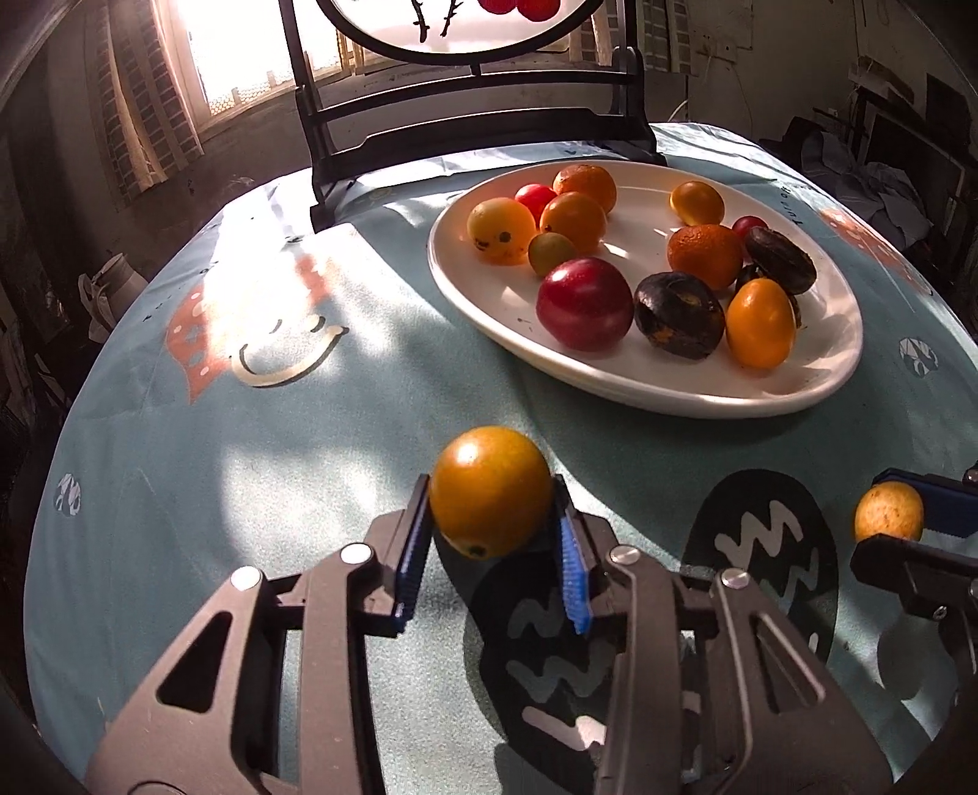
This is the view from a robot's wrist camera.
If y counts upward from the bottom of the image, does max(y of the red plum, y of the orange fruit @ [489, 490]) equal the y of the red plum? yes
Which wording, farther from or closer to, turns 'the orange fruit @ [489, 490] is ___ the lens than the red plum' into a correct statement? closer to
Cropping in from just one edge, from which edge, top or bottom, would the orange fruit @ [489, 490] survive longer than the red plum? top
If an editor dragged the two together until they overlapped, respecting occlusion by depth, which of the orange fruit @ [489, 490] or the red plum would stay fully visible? the orange fruit
